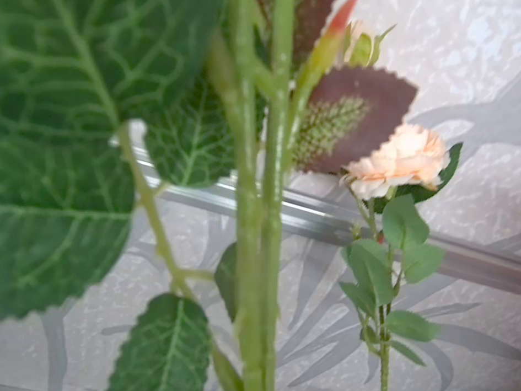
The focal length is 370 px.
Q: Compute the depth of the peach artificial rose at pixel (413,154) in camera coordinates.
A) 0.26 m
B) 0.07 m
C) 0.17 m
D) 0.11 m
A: A
